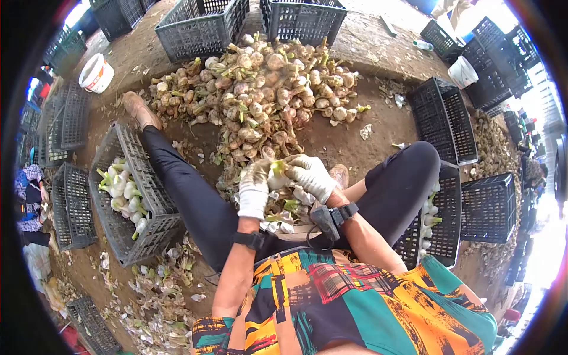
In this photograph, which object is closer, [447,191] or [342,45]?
[447,191]

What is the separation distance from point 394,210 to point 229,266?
35.8cm

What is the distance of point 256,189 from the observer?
35.0 cm

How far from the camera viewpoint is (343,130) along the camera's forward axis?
0.71 meters

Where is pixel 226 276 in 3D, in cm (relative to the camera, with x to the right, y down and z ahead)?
(-12.5, 18.3, 30.2)

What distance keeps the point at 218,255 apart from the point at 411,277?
1.333ft

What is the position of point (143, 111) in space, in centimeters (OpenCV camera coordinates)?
(-58.1, -27.4, 50.2)

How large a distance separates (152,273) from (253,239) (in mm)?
604

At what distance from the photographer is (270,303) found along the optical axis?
0.715ft

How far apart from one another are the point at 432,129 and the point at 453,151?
0.523ft

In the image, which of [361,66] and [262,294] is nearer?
[262,294]

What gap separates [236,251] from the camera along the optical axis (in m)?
0.32

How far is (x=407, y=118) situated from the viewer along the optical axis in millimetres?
765

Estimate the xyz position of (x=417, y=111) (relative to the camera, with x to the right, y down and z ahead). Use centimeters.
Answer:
(65.5, -36.2, 73.5)

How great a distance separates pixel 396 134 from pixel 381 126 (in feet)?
0.31

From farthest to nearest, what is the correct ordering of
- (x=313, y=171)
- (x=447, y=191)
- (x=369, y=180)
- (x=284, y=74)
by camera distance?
(x=447, y=191) > (x=284, y=74) > (x=369, y=180) > (x=313, y=171)

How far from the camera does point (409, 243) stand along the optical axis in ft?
1.78

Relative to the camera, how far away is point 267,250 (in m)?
0.37

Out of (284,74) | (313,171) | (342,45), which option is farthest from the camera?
(342,45)

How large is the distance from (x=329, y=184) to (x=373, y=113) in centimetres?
58.3

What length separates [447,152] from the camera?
0.59 m

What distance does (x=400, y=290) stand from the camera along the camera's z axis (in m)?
0.18

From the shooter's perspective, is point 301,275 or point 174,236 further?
point 174,236
